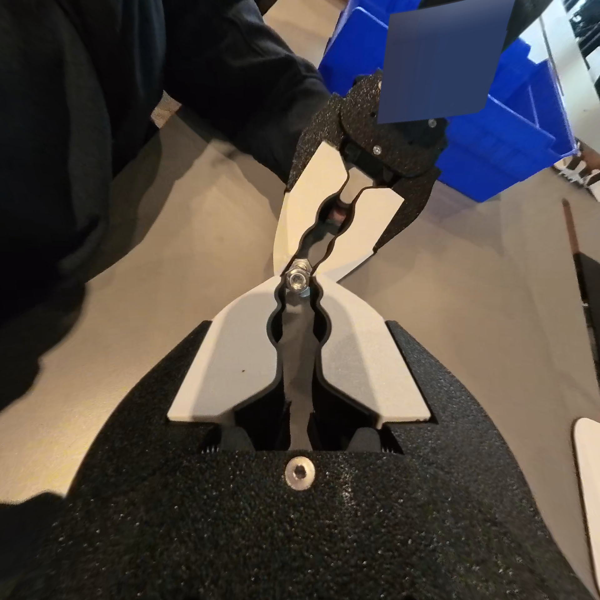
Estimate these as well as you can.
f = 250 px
> I'd like to know which is nearer the camera: the point at (298, 422) or the point at (512, 451).
the point at (298, 422)
> How far away from the viewer does the point at (114, 384) sit (mm)?
163 mm
> Estimate the camera's range to the point at (29, 448). Report lengths in mm.
141 mm
> What distance is the point at (502, 422) from the camera at (mm)?
253 mm
> Could you estimate how far the point at (383, 193) is from the camera (mm)?
166 mm
> Checking: how far is the point at (81, 269) from my camera right now (mm)?
178 mm
> What's the as-the-crow-flies distance from the point at (383, 193) to the point at (114, 384) (mm)?
215 mm
